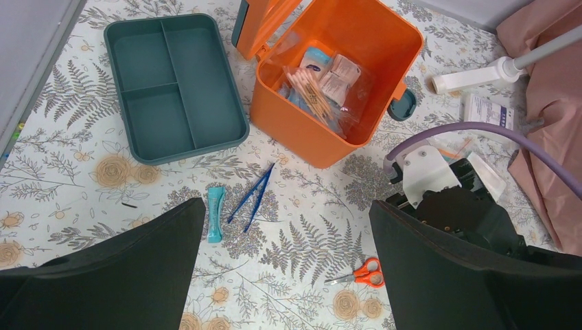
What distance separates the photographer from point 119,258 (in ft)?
0.253

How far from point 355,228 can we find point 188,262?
35.2 centimetres

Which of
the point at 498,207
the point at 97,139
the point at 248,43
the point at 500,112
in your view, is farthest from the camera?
the point at 500,112

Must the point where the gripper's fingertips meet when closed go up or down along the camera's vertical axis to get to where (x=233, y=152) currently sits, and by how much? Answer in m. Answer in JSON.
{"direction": "up", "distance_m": 0.042}

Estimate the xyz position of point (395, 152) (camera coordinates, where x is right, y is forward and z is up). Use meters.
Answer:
(0.121, 0.345, 0.019)

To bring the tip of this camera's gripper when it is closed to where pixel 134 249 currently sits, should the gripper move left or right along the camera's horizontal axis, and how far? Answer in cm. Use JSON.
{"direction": "left", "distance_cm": 4.3}

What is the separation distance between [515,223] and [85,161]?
0.689 meters

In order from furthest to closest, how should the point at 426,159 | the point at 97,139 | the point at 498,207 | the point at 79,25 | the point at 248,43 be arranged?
the point at 79,25 > the point at 97,139 > the point at 426,159 > the point at 248,43 > the point at 498,207

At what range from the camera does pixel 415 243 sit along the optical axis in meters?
0.096

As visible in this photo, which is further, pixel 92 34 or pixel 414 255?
pixel 92 34

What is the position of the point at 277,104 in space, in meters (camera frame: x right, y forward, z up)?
(-0.018, 0.348, 0.075)

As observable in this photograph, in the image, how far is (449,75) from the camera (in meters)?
0.545

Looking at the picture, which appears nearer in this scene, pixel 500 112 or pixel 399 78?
pixel 399 78

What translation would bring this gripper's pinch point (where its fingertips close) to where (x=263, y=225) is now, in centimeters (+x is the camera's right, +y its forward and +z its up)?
(-3.9, 26.4, -6.0)

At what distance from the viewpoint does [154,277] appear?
9.6 cm

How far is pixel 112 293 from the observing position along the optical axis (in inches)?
2.89

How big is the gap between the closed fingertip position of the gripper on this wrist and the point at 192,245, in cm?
4.9

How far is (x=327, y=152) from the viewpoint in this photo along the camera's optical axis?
0.383 m

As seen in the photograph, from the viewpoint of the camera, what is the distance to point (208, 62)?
0.454m

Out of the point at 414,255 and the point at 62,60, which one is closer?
the point at 414,255

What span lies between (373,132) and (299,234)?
17.8cm

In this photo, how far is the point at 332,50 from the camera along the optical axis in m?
0.516

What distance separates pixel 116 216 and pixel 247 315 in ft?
0.688

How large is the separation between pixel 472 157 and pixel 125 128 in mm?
560

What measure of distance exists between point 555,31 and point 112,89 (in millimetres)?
777

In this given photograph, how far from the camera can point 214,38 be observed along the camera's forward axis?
0.462 m

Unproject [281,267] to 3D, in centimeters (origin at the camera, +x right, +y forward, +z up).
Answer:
(-1.6, 40.4, -13.6)
